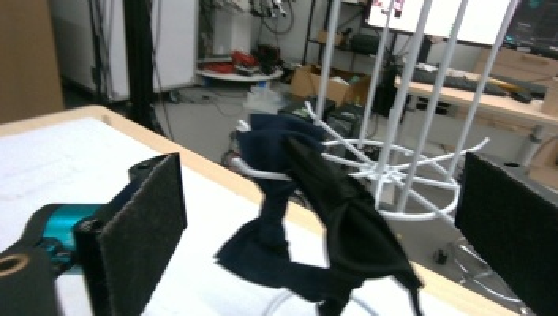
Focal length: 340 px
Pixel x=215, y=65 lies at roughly 117 inches from the camera.
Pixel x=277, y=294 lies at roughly 15 inches from the camera.
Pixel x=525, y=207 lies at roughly 3 inches from the camera.
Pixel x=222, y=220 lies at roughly 19 inches from the camera.
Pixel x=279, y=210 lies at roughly 8 inches from the camera.
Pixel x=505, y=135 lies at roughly 65 inches from the camera.
